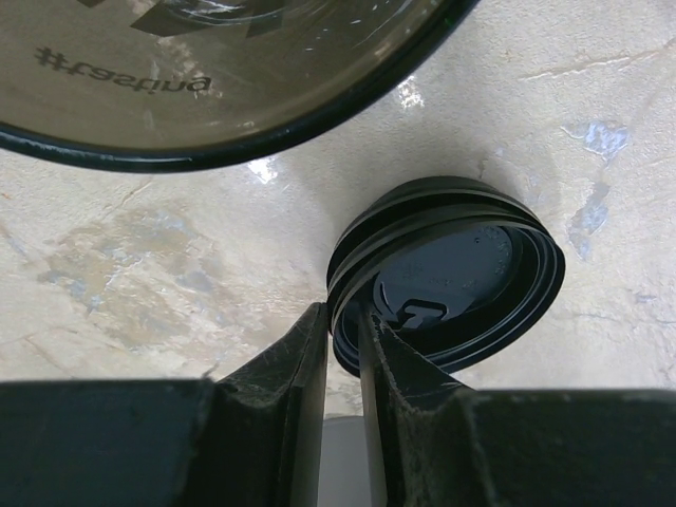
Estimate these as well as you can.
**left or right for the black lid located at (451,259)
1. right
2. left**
1.

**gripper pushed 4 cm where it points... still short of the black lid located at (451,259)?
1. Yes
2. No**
2.

